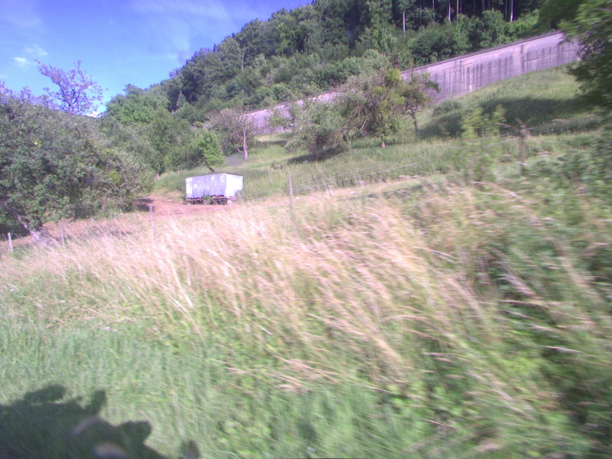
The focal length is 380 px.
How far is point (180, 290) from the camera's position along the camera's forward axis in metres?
5.14

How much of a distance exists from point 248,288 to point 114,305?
236cm

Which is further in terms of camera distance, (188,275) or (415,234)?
(188,275)

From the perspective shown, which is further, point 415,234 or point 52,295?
point 52,295

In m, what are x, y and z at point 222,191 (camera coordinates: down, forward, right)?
(-3.07, 32.01, -6.96)

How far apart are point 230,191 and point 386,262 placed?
28.3 m

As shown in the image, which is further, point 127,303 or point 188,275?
point 188,275

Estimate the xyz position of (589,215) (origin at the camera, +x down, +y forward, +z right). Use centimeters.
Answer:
(-14, 397, 312)

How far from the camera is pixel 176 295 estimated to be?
4.74 m

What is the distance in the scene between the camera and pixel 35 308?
6.37 m

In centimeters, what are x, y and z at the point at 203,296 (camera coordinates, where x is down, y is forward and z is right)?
(85, 502, -135)

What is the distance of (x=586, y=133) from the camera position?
486 centimetres

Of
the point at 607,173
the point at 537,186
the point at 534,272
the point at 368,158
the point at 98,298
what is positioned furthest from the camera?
the point at 368,158

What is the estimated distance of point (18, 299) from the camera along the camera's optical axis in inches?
273

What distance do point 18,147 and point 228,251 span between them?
10.9 metres

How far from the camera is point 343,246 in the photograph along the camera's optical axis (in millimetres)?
5385

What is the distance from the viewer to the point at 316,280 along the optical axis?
443cm

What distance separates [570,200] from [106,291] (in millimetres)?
6881

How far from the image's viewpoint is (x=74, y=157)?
528 inches

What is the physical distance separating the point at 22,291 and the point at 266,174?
1222 inches

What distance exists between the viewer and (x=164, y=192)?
135ft

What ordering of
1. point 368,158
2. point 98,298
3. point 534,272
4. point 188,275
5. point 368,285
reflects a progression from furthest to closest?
point 368,158 > point 98,298 > point 188,275 > point 368,285 > point 534,272

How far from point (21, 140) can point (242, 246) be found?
11017 millimetres
